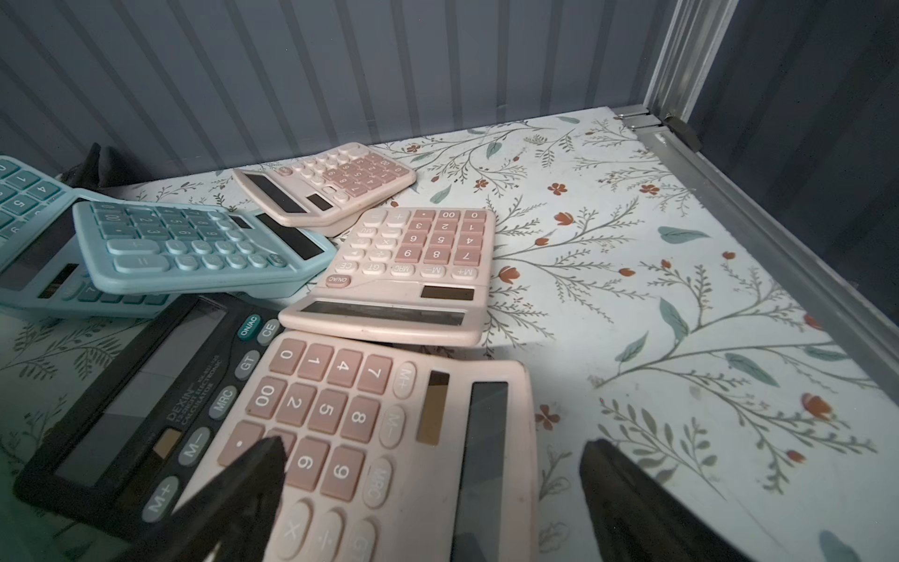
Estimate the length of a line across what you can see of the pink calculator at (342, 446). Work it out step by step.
Real size ≈ 15.4 cm
Opposite edges: (208, 446), (535, 446)
Apparent size = 535 - 208 = 327 px
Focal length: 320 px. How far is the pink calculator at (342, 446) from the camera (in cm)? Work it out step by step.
Distance = focal length * real size / apparent size = 320 * 15.4 / 327 = 15.1 cm
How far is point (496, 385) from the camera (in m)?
0.156
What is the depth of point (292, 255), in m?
0.255
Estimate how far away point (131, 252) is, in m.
0.189
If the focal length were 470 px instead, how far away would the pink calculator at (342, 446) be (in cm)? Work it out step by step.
Distance = focal length * real size / apparent size = 470 * 15.4 / 327 = 22.1 cm
